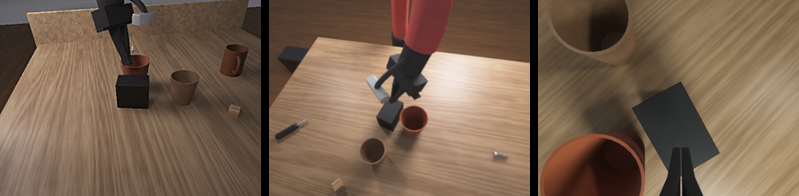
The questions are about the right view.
depth reading for the box located at column 675, row 125: 5.7 inches.
point column 586, row 32 vs point column 715, row 48 farther: Point column 715, row 48.
true distance point column 747, row 94 to the box located at column 675, row 125: 5.9 inches.
